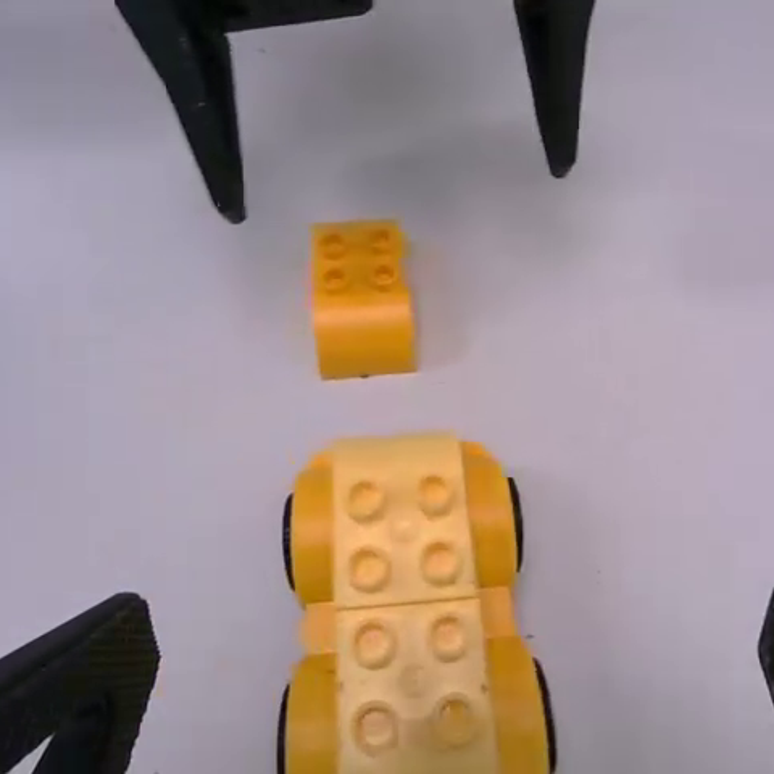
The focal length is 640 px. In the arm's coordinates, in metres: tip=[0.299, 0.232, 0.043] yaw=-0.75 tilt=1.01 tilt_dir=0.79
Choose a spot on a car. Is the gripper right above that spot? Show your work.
Car: pixel (410, 613)
Where the gripper would land: (448, 671)
Gap right in the picture ~ -0.008 m
Gap up in the picture ~ 0.012 m
Picture right, in the arm's axes = (cos(yaw), sin(yaw)) = (cos(-0.75), sin(-0.75)) = (0.732, -0.682)
Picture up, in the arm's axes = (-sin(yaw), cos(yaw)) = (0.682, 0.732)
Move = gap right * picture right + gap up * picture up = -0.008 * (0.732, -0.682) + 0.012 * (0.682, 0.732) = (0.002, 0.014) m
New position = tip + move = (0.299, 0.232) + (0.002, 0.014) = (0.301, 0.246) m
Distance to move = sqrt(0.002**2 + 0.014**2) = 0.014 m
Lined up (within 0.02 m)? 0.014 < 0.02, so yes
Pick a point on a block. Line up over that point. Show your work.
Block: pixel (365, 308)
Where the gripper would land: (448, 671)
Gap right in the picture ~ -0.026 m
Gap up in the picture ~ 0.110 m
Picture right, in the arm's axes = (cos(yaw), sin(yaw)) = (cos(-0.75), sin(-0.75)) = (0.732, -0.682)
Picture up, in the arm's axes = (-sin(yaw), cos(yaw)) = (0.682, 0.732)
Move = gap right * picture right + gap up * picture up = -0.026 * (0.732, -0.682) + 0.110 * (0.682, 0.732) = (0.056, 0.098) m
New position = tip + move = (0.299, 0.232) + (0.056, 0.098) = (0.355, 0.330) m
Distance to move = sqrt(0.056**2 + 0.098**2) = 0.113 m
Lined up to begin with (within 0.02 m)? 0.113 >= 0.02, so no
